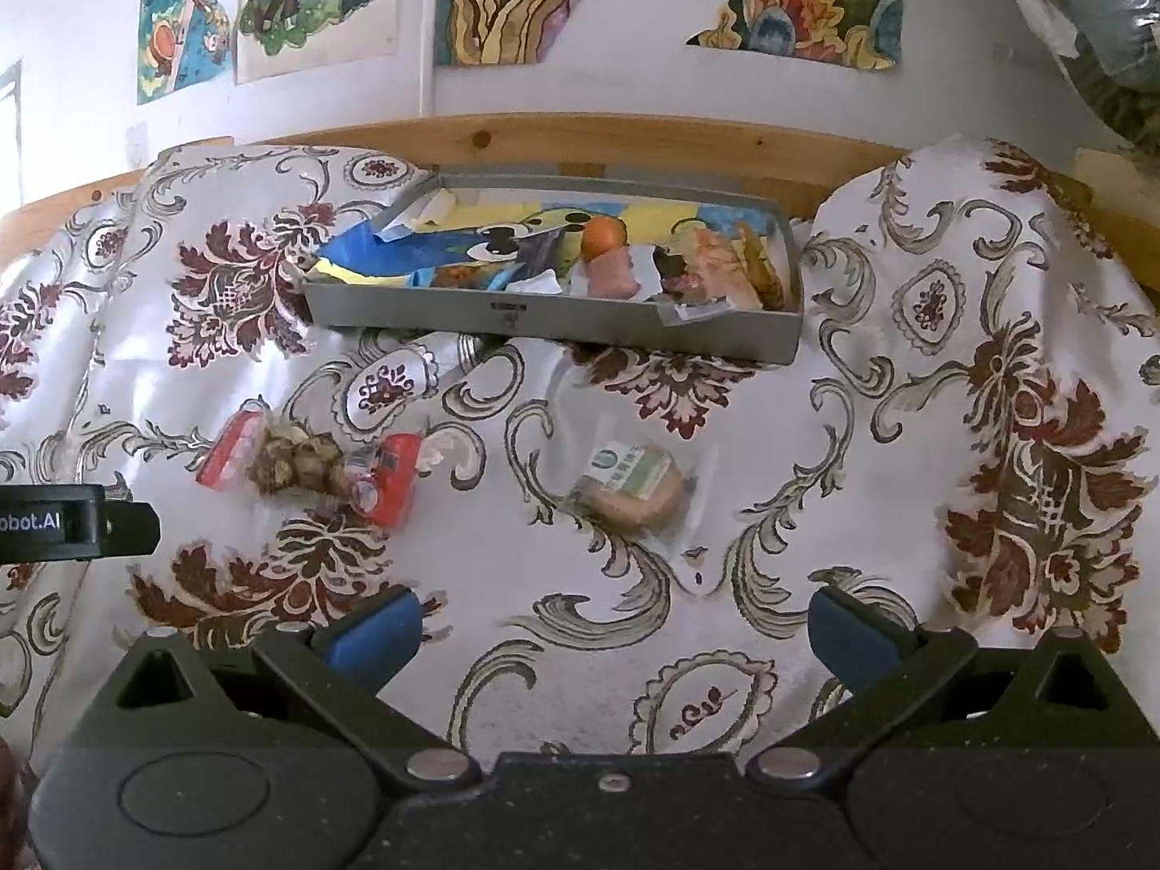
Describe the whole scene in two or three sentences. A dark gripper with blue pads faces a surface covered by pale fabric with a dark red floral and scroll pattern. Two clear packages lie on the fabric, one with red ends and brown contents and the other holding a round, tan item, and behind them is a grey box containing colourful items. A wooden rail runs along the back, with colourful pictures on the white wall above it.
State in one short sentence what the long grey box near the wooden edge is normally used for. It is normally used for holding or storing things.
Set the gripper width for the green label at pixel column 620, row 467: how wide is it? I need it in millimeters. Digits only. 39
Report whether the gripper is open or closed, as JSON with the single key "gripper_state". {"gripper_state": "open"}
